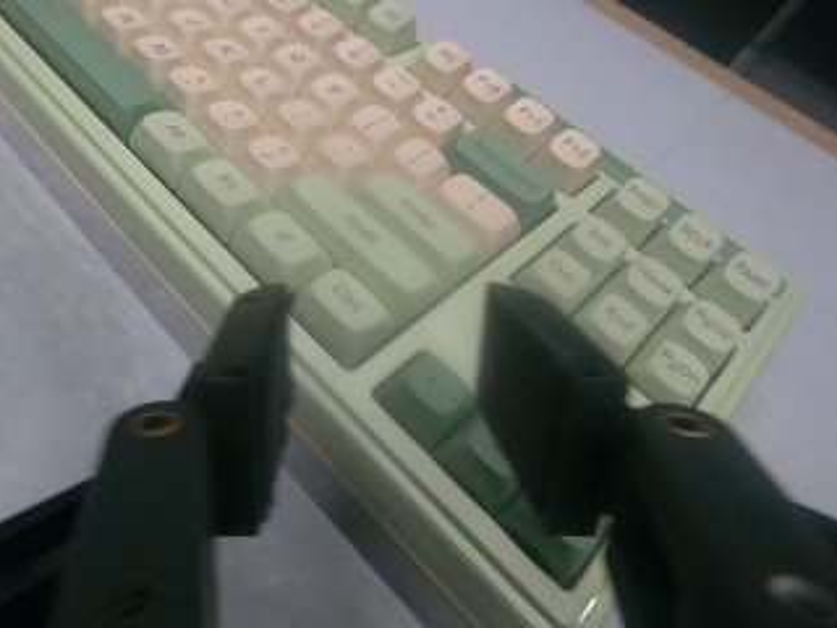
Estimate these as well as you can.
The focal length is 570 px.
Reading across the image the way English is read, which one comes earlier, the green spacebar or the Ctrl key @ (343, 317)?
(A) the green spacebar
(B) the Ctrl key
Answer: A
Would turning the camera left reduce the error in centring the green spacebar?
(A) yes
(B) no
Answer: A
